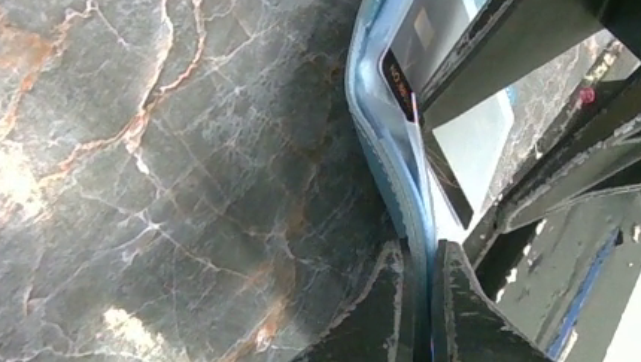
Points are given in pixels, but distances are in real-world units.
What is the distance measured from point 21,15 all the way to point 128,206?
0.045m

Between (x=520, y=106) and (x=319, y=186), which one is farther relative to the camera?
(x=520, y=106)

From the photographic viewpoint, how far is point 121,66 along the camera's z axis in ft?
0.502

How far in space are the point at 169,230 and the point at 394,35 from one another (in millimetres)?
82

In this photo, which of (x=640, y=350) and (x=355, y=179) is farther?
(x=640, y=350)

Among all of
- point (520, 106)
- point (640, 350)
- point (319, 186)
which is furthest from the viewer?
point (640, 350)

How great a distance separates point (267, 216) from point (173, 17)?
0.057m

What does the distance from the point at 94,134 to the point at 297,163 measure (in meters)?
0.058

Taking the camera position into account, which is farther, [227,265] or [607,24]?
[607,24]

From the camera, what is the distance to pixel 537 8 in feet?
0.561

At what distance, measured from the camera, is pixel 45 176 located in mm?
143

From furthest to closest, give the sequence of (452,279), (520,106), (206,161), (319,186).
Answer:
(520,106), (319,186), (206,161), (452,279)

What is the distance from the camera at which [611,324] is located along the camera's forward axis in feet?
1.161

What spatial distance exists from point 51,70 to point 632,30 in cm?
16.2

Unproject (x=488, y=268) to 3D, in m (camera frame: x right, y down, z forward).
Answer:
(0.073, 0.038, 0.273)

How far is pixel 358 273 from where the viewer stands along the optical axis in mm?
209

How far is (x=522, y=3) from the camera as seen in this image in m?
0.166

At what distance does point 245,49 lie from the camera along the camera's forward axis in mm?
175

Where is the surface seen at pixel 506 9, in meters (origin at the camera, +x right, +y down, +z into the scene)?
(0.049, -0.045, 0.165)

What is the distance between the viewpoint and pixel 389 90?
0.560 feet

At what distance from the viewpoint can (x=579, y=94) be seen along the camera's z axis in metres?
0.320

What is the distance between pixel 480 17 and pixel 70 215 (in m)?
0.110

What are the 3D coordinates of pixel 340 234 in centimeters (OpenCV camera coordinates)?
(0.7, 1.7, 20.2)
